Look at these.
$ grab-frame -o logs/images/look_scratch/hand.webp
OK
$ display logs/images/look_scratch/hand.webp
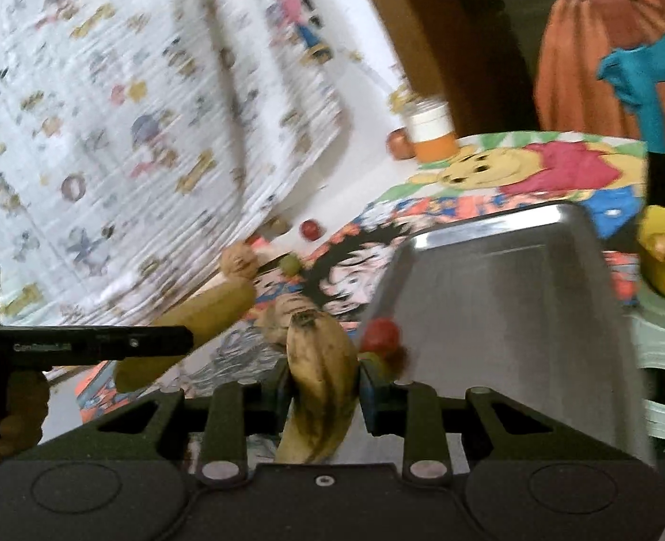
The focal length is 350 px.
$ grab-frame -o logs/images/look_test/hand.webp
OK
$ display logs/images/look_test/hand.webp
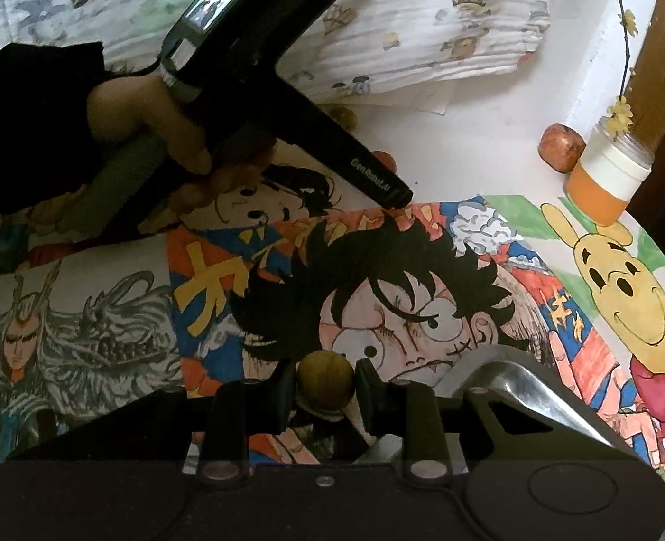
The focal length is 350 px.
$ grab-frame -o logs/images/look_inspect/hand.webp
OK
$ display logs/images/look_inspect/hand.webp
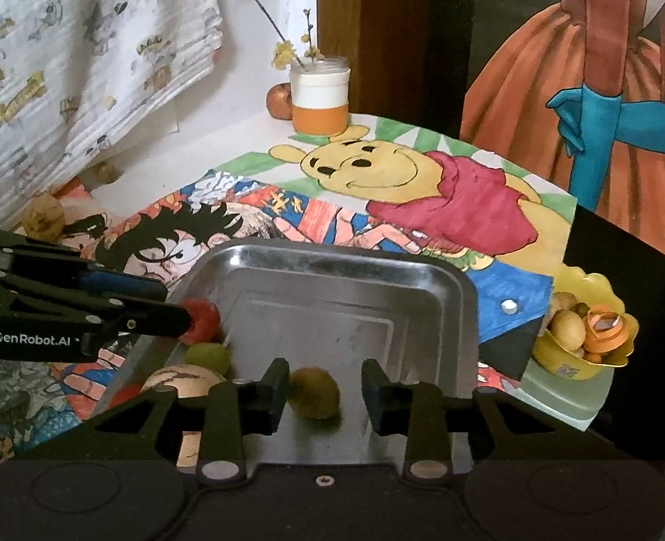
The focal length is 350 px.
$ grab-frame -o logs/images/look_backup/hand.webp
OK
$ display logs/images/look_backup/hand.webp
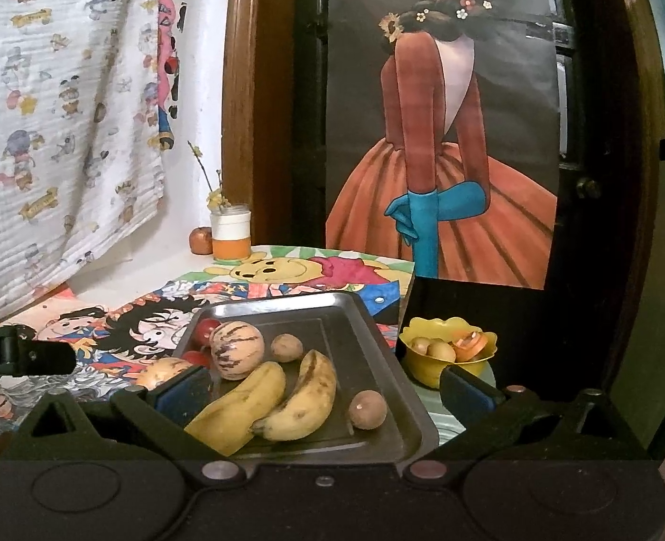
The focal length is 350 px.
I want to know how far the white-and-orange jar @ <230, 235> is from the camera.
66.0 centimeters
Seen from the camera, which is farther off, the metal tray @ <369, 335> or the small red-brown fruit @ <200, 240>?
the small red-brown fruit
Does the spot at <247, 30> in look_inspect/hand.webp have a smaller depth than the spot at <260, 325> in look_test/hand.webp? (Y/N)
N
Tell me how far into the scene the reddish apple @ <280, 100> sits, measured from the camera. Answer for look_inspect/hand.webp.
49.0 centimeters
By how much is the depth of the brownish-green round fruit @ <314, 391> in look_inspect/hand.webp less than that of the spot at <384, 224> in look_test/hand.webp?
9.6 centimeters
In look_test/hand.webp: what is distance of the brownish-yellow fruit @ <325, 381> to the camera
12.7 centimeters
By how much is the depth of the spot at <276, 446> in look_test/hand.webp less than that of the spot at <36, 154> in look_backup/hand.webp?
19.6 centimeters
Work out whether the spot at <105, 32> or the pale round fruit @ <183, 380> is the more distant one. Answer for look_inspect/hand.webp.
the spot at <105, 32>
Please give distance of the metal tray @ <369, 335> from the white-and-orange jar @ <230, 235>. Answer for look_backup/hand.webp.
41.4 centimeters
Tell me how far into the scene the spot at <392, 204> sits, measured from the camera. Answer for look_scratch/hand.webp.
47.9 centimeters
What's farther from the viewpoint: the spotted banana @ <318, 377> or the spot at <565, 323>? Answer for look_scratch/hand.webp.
the spot at <565, 323>
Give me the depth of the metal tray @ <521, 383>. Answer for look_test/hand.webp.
17.5 centimeters
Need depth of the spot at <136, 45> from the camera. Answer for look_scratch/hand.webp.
35.6 centimeters
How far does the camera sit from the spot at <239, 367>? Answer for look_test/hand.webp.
17.1 centimeters
